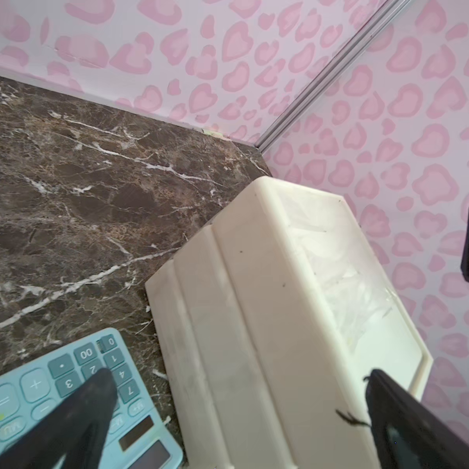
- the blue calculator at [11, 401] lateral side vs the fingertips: left
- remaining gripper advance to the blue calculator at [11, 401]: 6.7 centimeters
